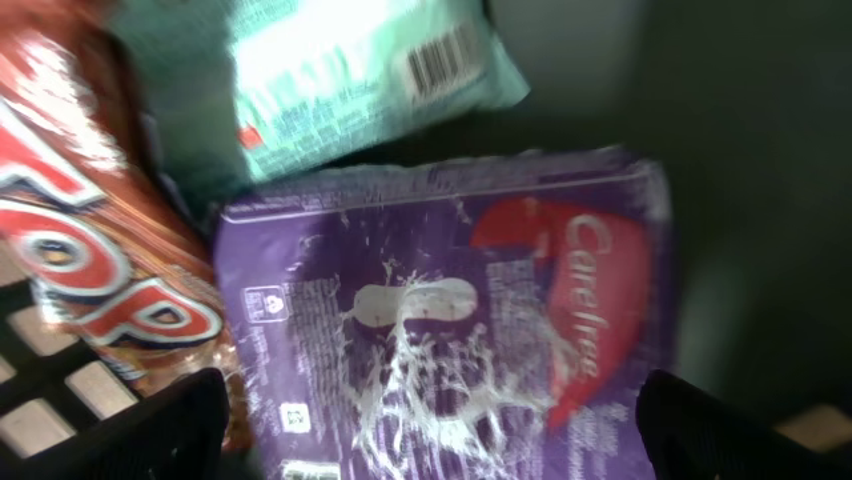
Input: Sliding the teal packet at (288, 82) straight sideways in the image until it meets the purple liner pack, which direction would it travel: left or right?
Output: Right.
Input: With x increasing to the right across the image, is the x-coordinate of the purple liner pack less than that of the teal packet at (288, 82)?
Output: No.
